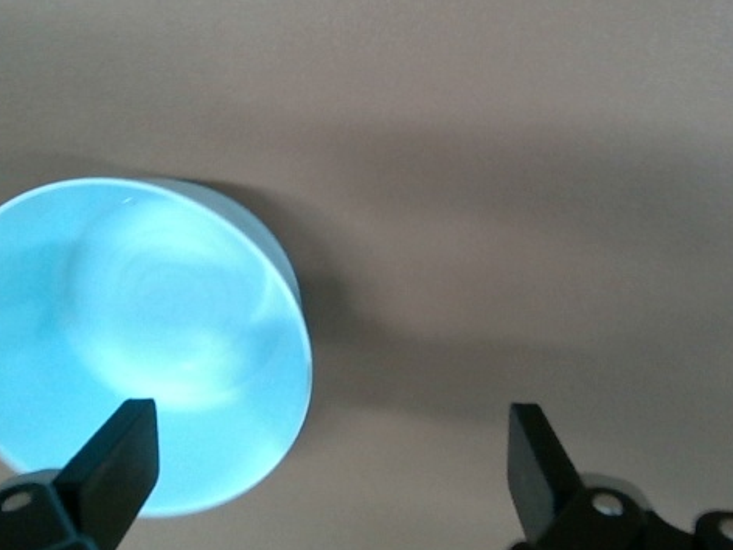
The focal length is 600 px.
**Question:** Tell the distance of the fingers tips to the light blue bowl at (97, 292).
**Answer:** 118 mm

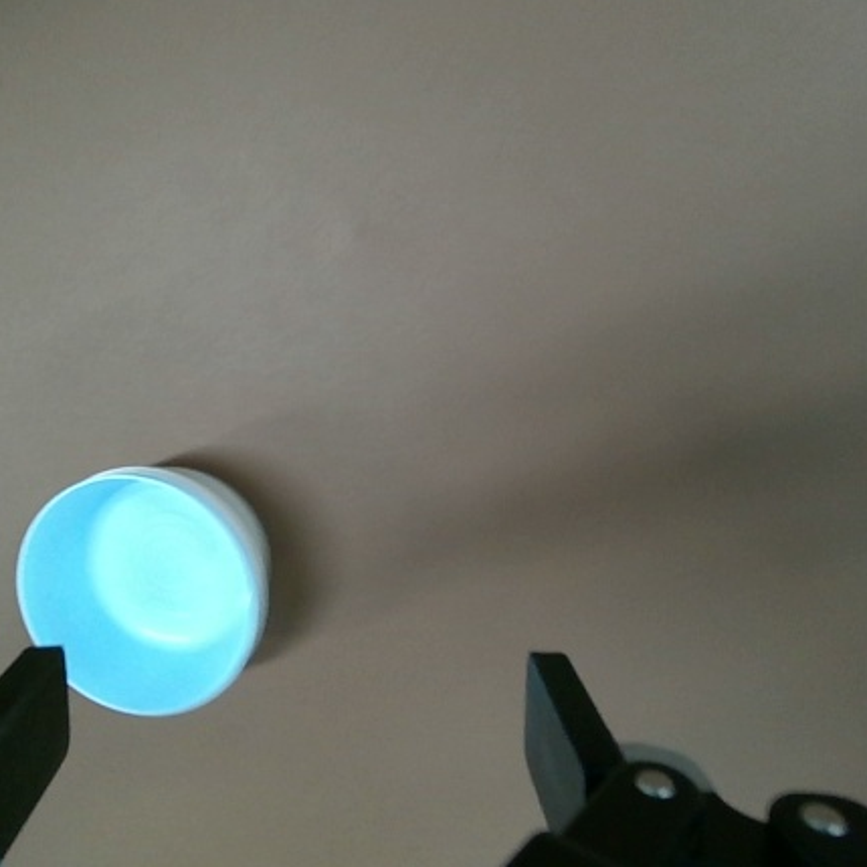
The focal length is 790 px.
**Question:** Tell the distance of the fingers tips to the light blue bowl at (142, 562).
**Answer:** 270 mm

